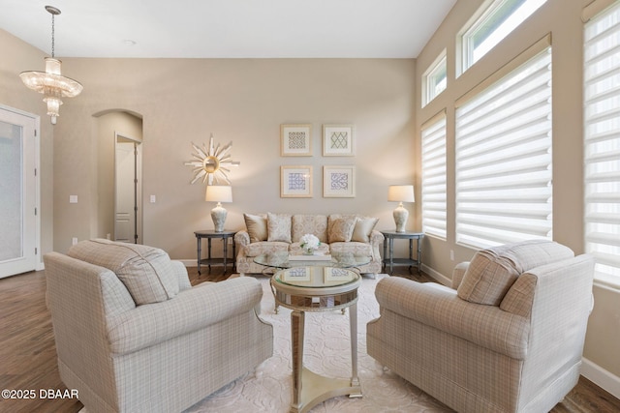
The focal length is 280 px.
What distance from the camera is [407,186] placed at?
4.04 m

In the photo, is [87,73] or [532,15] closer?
[532,15]

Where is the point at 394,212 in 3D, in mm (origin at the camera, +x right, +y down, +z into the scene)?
(1250, 86, 4133)

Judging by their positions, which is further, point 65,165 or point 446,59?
point 65,165

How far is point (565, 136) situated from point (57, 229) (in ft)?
21.1

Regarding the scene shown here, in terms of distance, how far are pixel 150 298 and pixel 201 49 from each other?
4265mm

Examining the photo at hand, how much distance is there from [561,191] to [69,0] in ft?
16.9

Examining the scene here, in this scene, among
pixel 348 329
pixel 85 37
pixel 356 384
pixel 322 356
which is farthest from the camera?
pixel 85 37

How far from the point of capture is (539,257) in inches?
50.7

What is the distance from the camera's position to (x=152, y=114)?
456 centimetres

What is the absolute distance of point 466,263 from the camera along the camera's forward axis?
196 centimetres

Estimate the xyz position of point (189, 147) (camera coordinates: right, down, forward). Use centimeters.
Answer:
(-197, -97, 458)

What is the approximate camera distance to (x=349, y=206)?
457 cm

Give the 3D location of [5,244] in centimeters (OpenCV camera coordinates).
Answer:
(-417, 52, 384)

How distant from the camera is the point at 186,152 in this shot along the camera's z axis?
180 inches

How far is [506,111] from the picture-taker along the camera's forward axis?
8.07 ft

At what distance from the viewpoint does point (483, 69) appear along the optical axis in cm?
275

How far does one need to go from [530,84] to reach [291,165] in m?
3.14

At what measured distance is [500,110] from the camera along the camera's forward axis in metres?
2.49

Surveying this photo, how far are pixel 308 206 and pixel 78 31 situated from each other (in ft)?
13.1

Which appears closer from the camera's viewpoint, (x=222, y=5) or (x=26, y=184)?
(x=222, y=5)

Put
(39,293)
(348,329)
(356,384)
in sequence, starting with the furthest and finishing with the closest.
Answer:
(39,293)
(348,329)
(356,384)

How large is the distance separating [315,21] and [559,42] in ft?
8.66
